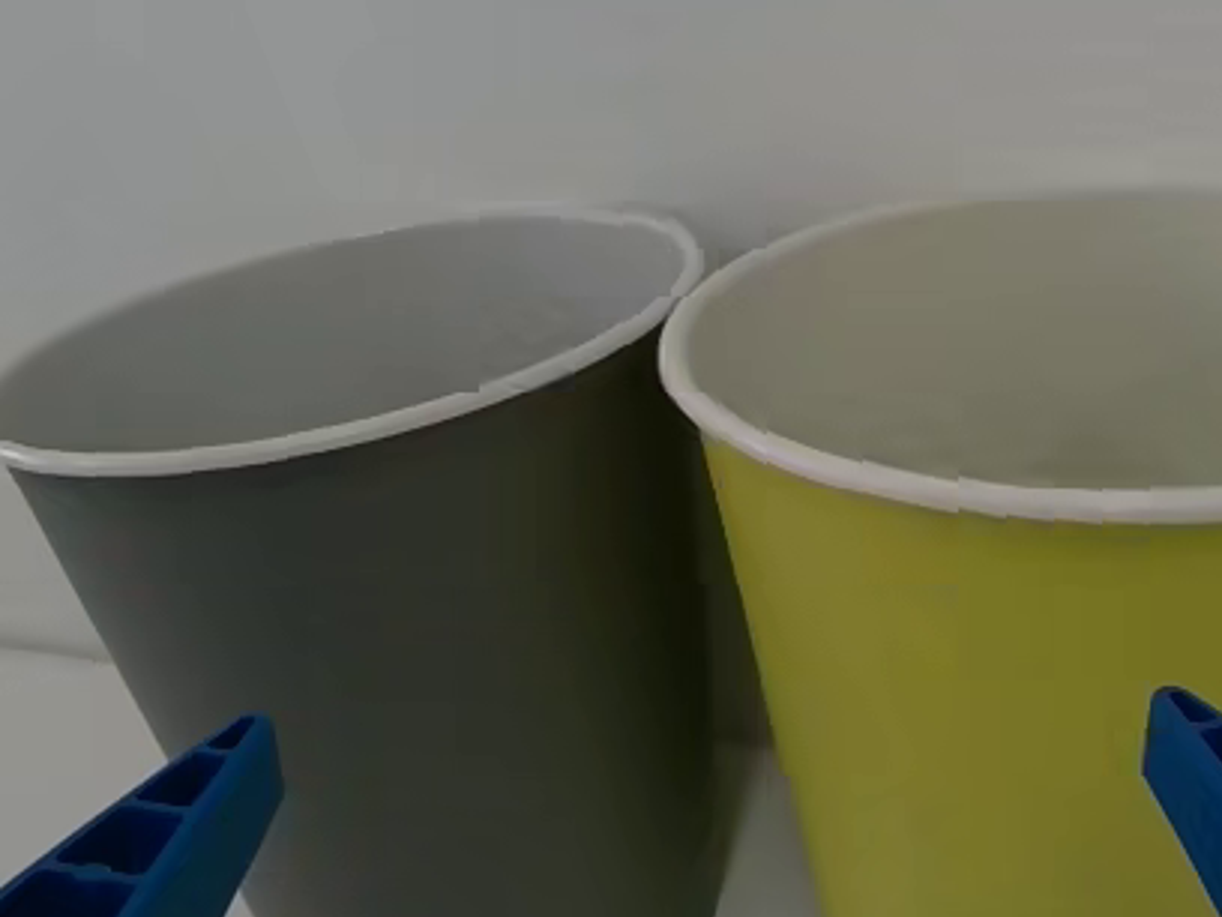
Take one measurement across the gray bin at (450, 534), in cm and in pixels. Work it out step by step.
Real span ≈ 16.4 cm
Opposite edges: (111, 655), (698, 640)
Span in pixels = √((698 - 111)² + (655 - 640)²) = 587 px
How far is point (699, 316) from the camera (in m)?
0.303
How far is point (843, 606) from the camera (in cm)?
22.4
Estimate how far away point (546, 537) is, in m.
0.291
